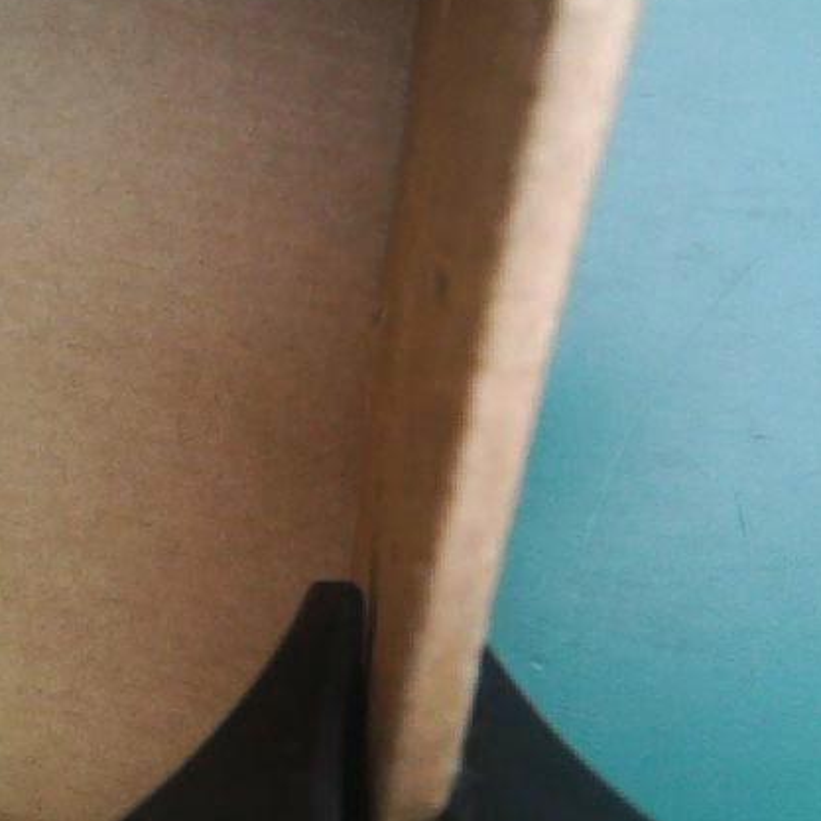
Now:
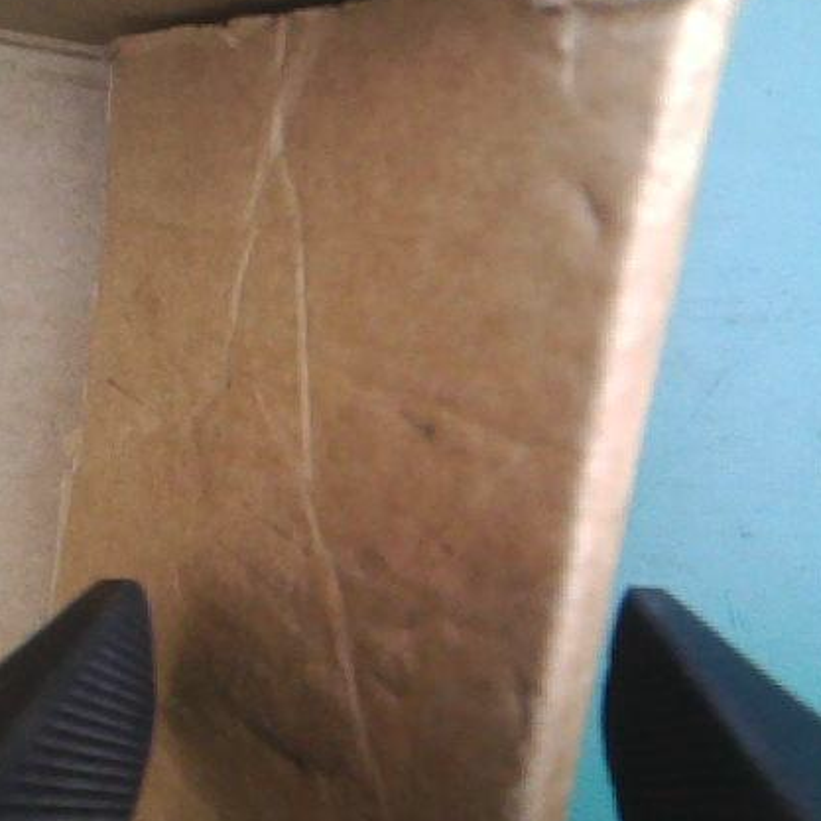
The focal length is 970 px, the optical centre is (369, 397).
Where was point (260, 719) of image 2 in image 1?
moved
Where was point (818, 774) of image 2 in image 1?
on the gripper
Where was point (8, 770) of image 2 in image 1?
on the gripper
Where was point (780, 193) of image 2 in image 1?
[810, 82]
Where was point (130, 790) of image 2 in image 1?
on the gripper
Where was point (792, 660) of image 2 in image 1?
[800, 566]
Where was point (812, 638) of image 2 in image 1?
out of view
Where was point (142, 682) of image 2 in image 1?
on the gripper
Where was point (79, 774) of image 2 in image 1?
on the gripper
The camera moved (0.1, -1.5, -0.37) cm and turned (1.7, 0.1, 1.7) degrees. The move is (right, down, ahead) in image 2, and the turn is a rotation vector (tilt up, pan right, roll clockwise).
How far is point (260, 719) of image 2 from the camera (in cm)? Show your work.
Match in image 1: it moved, so can't triangulate
Depth ≈ 11.4 cm
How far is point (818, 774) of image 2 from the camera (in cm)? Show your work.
Match in image 1: it moves with the camera, so can't triangulate
Depth ≈ 7.9 cm
